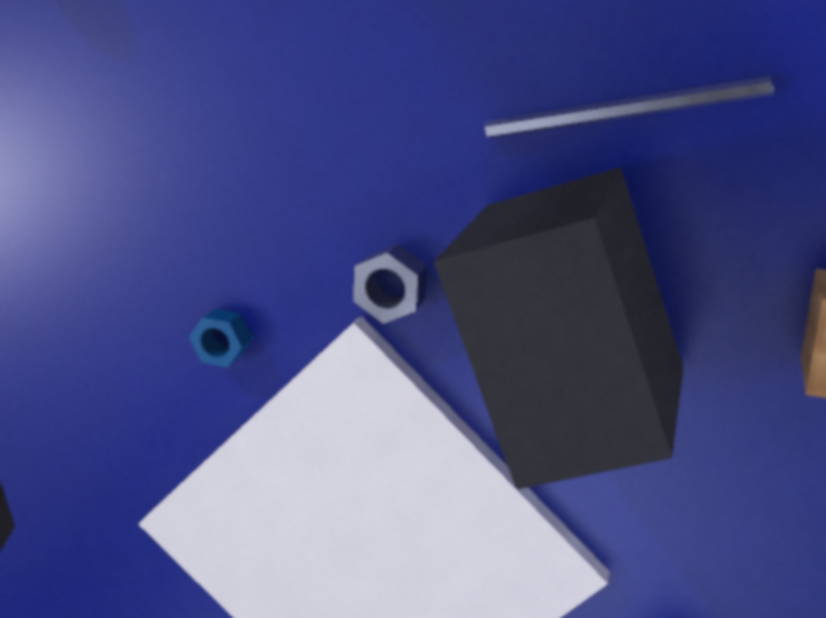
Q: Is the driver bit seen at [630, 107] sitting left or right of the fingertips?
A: Aligning the TCP with the driver bit seen at [630, 107] requires a shift to the right.
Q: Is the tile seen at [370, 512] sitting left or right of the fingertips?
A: Aligning the TCP with the tile seen at [370, 512] requires a shift to the left.
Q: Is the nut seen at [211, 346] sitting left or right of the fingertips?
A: Aligning the TCP with the nut seen at [211, 346] requires a shift to the left.
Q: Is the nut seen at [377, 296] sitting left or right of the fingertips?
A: Aligning the TCP with the nut seen at [377, 296] requires a shift to the left.
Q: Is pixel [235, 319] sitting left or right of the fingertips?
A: Aligning the TCP with pixel [235, 319] requires a shift to the left.
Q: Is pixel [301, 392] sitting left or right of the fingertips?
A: Aligning the TCP with pixel [301, 392] requires a shift to the left.
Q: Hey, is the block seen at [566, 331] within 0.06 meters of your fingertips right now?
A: no
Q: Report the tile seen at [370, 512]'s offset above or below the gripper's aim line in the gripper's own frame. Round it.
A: Seen from the wrist camera, the tile seen at [370, 512] sits off the gripper axis vertically, at 0.14 meters down.
